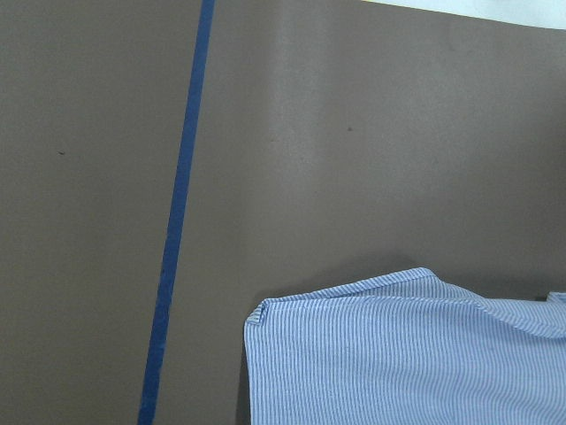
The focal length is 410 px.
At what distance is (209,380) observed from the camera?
10.51 inches

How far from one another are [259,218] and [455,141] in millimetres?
166

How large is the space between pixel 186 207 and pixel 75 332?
10.7 cm

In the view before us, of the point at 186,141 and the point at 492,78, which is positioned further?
the point at 492,78

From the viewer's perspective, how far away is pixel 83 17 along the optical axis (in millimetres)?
315

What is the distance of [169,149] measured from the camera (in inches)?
11.78

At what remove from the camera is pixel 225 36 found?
32.3 cm

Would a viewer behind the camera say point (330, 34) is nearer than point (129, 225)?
No

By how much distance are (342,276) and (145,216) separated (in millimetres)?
144

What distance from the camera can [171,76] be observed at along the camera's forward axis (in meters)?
0.312

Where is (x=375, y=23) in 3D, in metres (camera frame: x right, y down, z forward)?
(0.076, -0.158, 0.340)

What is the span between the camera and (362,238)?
0.298m

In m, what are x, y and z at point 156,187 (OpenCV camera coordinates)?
(-0.090, -0.020, 0.292)

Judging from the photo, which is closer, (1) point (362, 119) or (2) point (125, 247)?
(2) point (125, 247)

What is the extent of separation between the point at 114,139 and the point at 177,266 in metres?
0.104

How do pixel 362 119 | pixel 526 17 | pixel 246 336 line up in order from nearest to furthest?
pixel 246 336 → pixel 362 119 → pixel 526 17

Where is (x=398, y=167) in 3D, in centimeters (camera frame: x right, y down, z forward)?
(8.8, -3.6, 31.3)

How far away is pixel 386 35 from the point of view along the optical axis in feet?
1.109

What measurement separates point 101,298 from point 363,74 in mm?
255

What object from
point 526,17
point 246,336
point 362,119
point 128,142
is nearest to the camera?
point 246,336

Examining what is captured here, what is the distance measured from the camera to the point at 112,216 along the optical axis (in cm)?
28.5

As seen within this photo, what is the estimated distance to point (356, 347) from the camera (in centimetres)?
27.3

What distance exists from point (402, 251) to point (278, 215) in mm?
94
